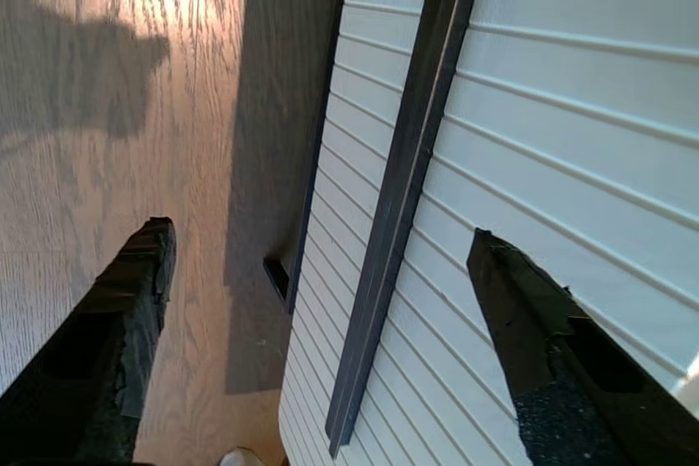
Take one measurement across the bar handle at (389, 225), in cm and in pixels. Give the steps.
Real size: about 2.4 cm
Edges: (373, 221), (410, 231)
Apparent size = sqrt((410 - 373)^2 + (231 - 221)^2) = 38 px
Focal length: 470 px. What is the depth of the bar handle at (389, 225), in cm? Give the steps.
Distance = focal length * real size / apparent size = 470 * 2.4 / 38 = 29.7 cm
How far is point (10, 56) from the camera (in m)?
0.419
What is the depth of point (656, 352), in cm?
15.4
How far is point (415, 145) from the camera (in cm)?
25.6
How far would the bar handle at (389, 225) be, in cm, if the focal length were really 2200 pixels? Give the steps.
Distance = focal length * real size / apparent size = 2200 * 2.4 / 38 = 138.9 cm
